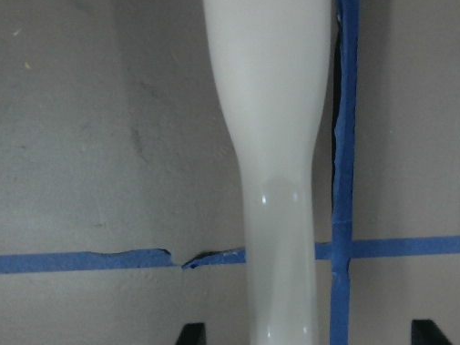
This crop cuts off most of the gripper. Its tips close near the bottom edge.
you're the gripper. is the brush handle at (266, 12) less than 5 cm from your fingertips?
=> No.
